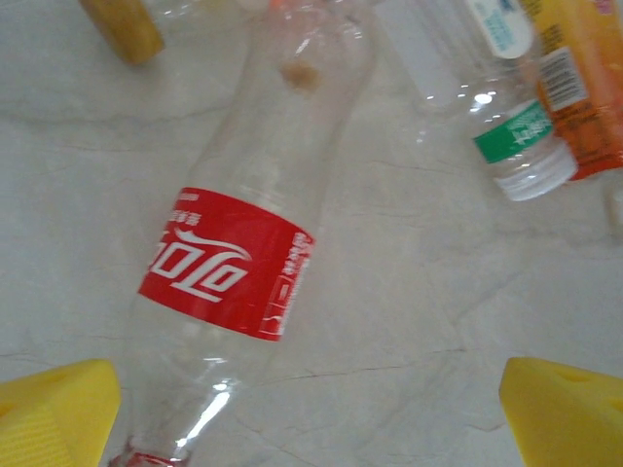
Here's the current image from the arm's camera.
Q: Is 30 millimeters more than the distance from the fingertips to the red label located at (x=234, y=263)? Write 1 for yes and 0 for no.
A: 0
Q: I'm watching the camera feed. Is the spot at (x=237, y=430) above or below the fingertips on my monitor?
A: below
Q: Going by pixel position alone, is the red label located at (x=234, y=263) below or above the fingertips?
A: above
